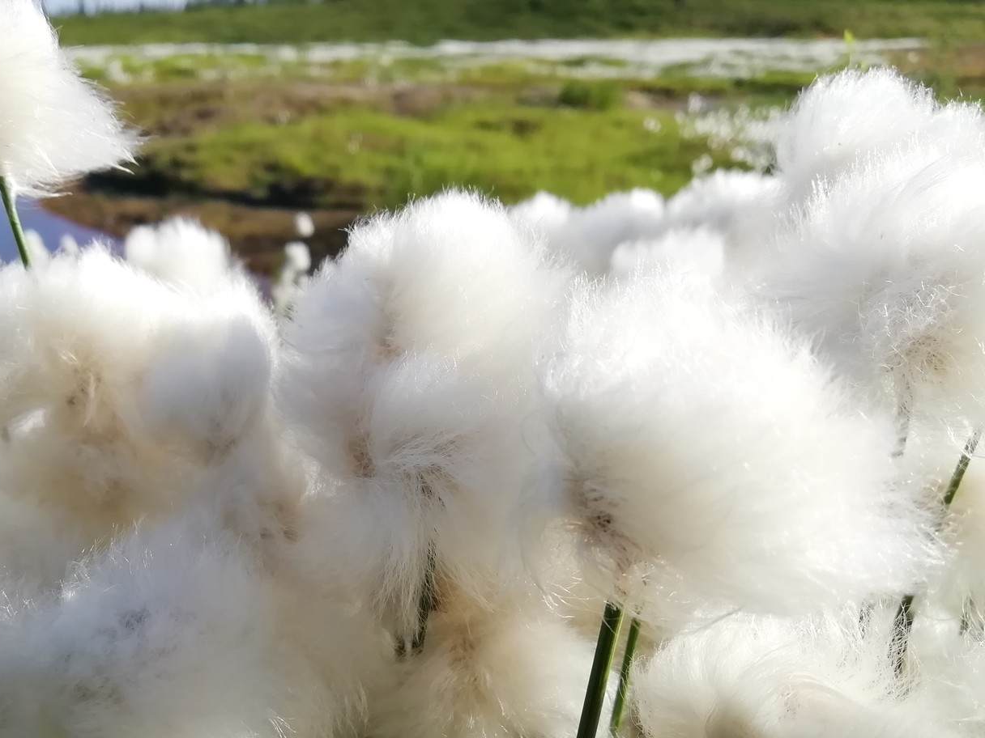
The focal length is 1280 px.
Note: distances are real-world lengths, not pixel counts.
the point at (840, 248)–the point at (33, 525) distance: 100 millimeters
measured depth of the curved stem near (906, 601): 150 millimeters
depth reading for the white fluffy seed head near (416, 395): 134 millimeters
camera depth of the point at (33, 525): 162 millimeters
straight-line distance the curved stem near (906, 601) to the white fluffy seed head near (416, 395): 65 millimeters
distance camera to the point at (412, 245): 147 millimeters
lens-to-point at (46, 651) distance: 119 millimeters
distance camera to the point at (840, 248): 133 millimeters
